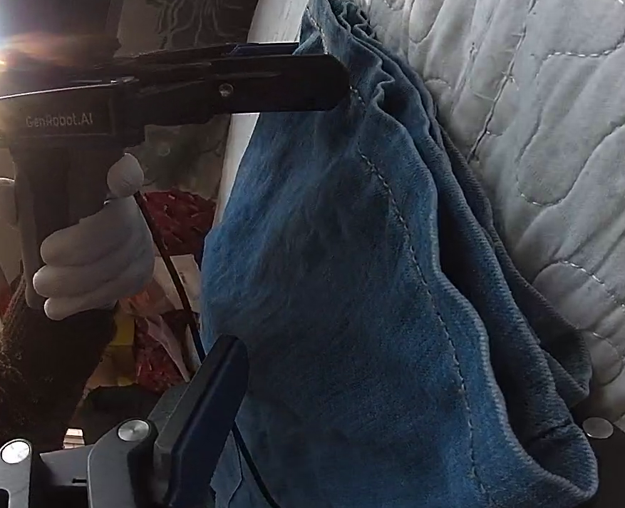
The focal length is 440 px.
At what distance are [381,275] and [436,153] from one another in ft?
0.117

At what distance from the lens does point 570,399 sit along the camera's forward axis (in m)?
0.074

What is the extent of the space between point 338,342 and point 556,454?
7.9cm

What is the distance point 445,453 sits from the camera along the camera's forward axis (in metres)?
0.091

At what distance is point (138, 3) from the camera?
43.6 cm

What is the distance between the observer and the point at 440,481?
3.64 inches

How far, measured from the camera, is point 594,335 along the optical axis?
0.074 meters

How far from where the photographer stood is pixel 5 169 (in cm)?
101.2

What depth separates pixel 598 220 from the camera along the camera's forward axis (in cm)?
7.2

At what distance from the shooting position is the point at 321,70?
139 mm

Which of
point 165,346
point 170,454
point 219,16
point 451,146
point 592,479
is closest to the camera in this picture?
point 592,479

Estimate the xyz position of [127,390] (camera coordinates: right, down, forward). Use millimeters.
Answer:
(-513, 378, 1095)

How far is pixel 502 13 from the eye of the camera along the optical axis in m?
0.094

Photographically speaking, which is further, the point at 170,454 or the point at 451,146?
the point at 451,146

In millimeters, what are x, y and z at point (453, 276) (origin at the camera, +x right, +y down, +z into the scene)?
(32, 5, 95)

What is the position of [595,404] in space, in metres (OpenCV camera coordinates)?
(0.058, 0.033, 0.075)

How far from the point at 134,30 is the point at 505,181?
0.524 metres

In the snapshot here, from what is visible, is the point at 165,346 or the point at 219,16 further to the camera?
the point at 165,346

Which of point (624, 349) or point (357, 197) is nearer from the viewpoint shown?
point (624, 349)

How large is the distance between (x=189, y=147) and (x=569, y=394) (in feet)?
2.132

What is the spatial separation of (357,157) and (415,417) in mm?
75

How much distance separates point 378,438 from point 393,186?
0.072 metres

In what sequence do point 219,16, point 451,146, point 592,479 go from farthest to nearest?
point 219,16 > point 451,146 > point 592,479
